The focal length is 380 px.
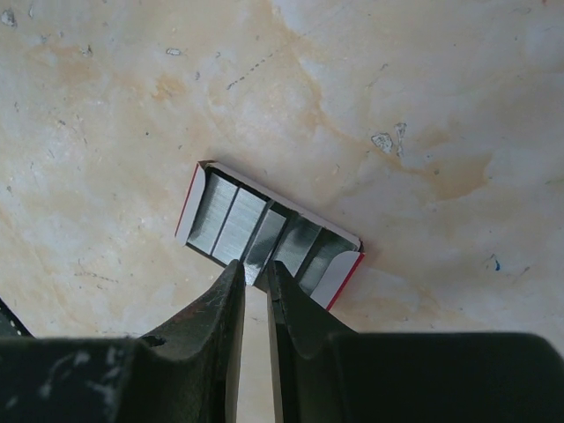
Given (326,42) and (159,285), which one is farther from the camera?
(159,285)

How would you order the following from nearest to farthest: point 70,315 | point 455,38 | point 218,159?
point 455,38 < point 218,159 < point 70,315

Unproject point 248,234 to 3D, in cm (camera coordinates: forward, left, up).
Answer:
(15.4, 1.4, -1.0)

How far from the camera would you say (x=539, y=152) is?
0.119 m

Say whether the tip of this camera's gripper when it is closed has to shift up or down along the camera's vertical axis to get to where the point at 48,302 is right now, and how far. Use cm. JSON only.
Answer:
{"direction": "down", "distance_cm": 3.6}

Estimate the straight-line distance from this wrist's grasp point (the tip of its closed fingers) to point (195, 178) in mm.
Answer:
44

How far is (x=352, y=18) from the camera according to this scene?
0.397 ft

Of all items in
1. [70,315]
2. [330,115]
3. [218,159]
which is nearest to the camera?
[330,115]

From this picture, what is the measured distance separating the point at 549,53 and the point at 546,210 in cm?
4.7

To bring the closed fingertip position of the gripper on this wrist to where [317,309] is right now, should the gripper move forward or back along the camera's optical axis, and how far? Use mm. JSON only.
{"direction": "back", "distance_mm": 54}

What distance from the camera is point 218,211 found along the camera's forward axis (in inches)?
6.13

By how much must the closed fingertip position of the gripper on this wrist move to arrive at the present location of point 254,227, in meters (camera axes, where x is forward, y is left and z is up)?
(0.004, 0.001, 0.015)

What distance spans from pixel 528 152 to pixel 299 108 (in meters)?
0.074

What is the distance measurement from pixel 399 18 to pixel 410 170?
0.158 feet

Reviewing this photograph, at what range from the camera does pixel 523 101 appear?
115 mm

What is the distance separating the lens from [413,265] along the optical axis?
146 millimetres

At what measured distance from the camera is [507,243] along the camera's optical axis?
13.2 cm

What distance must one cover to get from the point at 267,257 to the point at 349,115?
0.209ft

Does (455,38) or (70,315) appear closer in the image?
(455,38)

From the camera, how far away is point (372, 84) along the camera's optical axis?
0.127 m

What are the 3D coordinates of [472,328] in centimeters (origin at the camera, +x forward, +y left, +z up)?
(14.7, -7.3, -4.5)

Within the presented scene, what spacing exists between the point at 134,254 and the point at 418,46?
15.6 centimetres

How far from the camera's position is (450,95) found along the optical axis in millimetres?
120

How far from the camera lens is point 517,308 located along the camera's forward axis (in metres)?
0.139

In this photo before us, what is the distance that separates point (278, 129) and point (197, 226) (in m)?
0.054

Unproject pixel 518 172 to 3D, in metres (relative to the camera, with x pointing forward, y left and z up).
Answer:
(0.122, -0.075, 0.012)

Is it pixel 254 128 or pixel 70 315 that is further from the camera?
pixel 70 315
